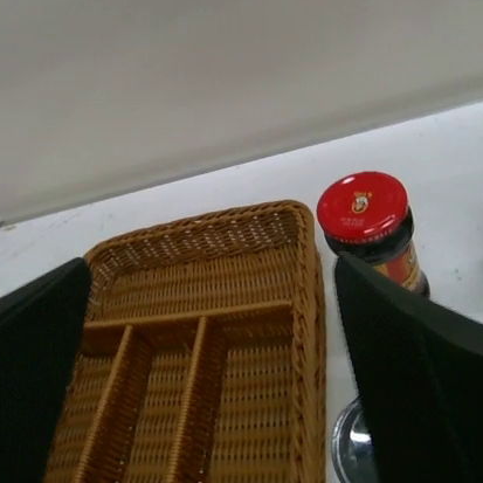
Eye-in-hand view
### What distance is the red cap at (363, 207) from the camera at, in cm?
The depth is 33.1 centimetres.

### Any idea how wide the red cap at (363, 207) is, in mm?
Just about 64 millimetres.

